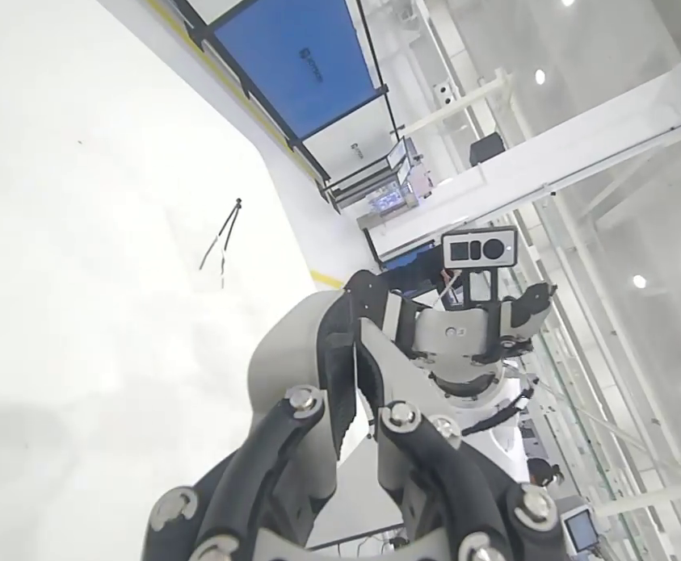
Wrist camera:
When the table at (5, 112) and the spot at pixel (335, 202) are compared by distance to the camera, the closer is the table at (5, 112).
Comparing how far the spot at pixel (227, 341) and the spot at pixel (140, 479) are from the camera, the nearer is the spot at pixel (140, 479).
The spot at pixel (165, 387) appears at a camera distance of 27.0 cm.
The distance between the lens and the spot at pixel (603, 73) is 346.0 cm.
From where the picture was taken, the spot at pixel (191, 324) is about 33.0 cm away.
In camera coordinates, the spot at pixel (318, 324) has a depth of 10.7 cm.
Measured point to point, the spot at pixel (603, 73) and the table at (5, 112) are 452.6 cm apart.
